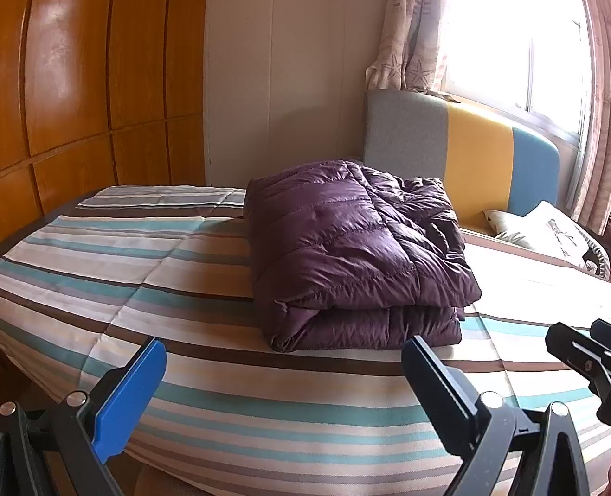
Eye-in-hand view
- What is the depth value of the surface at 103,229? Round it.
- roughly 50 cm
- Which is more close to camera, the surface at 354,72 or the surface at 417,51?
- the surface at 417,51
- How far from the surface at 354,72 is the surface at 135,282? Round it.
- roughly 141 cm
